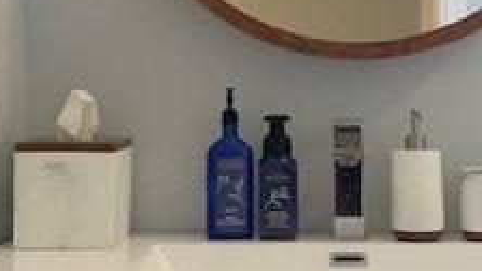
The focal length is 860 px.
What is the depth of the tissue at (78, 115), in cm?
120.4
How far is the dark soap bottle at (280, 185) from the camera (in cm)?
121.8
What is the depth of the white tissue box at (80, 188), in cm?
114.9
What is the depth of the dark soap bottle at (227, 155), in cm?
123.0
